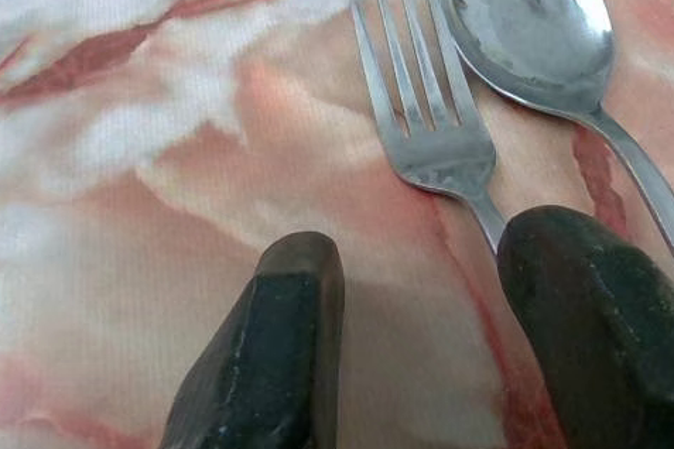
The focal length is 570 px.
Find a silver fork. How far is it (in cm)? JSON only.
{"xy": [448, 157], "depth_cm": 12.2}
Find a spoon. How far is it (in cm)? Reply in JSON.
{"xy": [523, 3], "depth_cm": 12.6}
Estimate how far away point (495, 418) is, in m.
0.097
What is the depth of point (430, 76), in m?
0.133
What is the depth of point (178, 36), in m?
0.143
